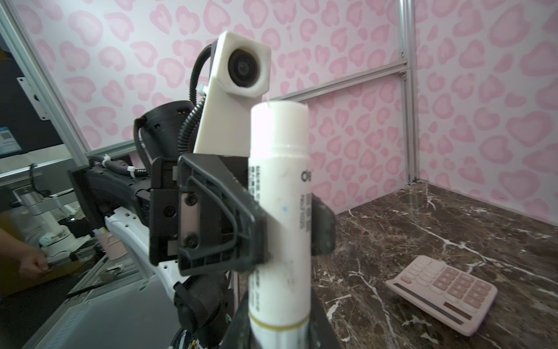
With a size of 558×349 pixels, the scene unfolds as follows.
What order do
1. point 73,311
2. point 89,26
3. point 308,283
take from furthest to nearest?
point 73,311
point 89,26
point 308,283

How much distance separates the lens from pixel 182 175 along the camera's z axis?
0.110 meters

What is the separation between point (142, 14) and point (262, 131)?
26.51 inches

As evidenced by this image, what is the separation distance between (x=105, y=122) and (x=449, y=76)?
3.235 feet

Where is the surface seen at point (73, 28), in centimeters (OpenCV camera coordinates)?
(-49.9, -33.7, 48.0)

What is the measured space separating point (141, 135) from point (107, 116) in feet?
1.573

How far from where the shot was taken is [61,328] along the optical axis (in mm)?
531

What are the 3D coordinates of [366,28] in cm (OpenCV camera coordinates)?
(28.7, -44.0, 62.8)

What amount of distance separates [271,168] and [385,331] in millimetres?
408

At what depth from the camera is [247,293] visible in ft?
0.267

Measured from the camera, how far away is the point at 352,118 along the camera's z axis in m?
0.693

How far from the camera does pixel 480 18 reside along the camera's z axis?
47.4 cm

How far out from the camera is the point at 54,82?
0.493 metres

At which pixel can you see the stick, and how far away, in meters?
(279, 196), 0.065 meters

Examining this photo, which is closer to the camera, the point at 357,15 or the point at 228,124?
the point at 228,124

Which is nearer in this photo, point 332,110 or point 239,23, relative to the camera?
point 239,23

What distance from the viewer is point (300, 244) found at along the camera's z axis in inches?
2.62

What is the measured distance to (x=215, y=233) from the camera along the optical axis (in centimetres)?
11.2
